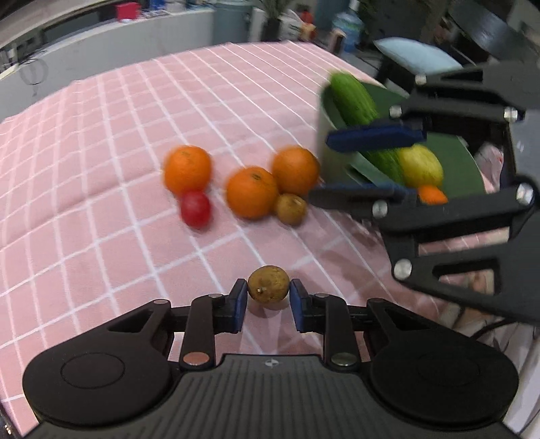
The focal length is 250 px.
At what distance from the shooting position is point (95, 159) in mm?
219

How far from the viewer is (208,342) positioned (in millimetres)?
71

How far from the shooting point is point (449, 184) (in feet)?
0.775

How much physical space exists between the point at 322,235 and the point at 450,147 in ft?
0.657

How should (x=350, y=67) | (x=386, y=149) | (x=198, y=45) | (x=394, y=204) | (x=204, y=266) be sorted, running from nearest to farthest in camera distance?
(x=394, y=204)
(x=386, y=149)
(x=204, y=266)
(x=350, y=67)
(x=198, y=45)

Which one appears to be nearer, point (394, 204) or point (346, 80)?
point (394, 204)

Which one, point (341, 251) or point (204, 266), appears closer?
point (204, 266)

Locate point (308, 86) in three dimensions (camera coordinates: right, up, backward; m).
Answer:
(0.065, 0.233, -0.375)

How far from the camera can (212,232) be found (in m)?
0.199

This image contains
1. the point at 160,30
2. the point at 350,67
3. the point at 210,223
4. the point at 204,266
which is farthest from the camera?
the point at 160,30

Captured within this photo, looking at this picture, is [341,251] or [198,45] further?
[198,45]

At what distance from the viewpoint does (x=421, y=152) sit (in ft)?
0.730

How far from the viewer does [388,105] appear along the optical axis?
0.264 meters

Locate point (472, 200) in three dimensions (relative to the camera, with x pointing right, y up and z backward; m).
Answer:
(0.073, 0.009, -0.069)

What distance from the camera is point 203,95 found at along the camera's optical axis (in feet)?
1.013

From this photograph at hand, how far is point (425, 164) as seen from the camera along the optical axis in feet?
0.715

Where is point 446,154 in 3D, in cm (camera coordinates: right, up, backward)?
(21.2, 8.6, -24.1)

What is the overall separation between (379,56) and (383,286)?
283.4 cm

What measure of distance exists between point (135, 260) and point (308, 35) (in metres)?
2.341

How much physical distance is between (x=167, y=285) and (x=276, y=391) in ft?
0.474

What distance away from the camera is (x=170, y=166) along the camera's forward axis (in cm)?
18.8

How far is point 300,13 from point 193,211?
2.413 metres

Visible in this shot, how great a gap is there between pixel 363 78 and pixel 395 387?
58.8 centimetres
